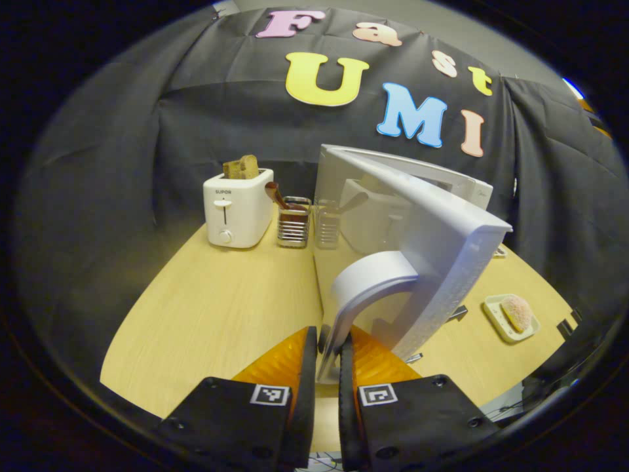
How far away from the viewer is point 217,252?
1.533 feet

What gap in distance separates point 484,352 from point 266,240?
589 millimetres

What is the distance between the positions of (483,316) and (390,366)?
0.425 m

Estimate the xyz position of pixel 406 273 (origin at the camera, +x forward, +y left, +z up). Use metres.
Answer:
(0.090, -0.043, -0.020)

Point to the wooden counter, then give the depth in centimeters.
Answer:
[215, 314], 29.6 centimeters

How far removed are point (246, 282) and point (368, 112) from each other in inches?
33.64

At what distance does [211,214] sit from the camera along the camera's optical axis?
439 millimetres

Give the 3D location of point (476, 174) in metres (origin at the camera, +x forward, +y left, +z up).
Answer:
(0.906, -0.932, 0.417)

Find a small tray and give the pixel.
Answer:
(499, 320)

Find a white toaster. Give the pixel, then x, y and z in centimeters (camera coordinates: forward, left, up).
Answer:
(236, 208), at (43.6, 17.3, 6.8)

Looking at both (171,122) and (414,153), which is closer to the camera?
(171,122)

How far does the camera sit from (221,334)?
0.857 feet

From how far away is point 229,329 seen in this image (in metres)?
0.275

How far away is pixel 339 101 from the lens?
686mm

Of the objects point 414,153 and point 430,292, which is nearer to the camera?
point 430,292

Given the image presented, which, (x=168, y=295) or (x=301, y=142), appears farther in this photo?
(x=301, y=142)

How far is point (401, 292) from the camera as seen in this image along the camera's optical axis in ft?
0.326

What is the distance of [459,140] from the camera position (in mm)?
813

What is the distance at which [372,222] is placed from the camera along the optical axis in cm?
14.6

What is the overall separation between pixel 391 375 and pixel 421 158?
104.2cm

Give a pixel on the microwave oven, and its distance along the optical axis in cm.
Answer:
(462,189), 42.6 cm

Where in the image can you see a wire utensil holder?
(293, 222)
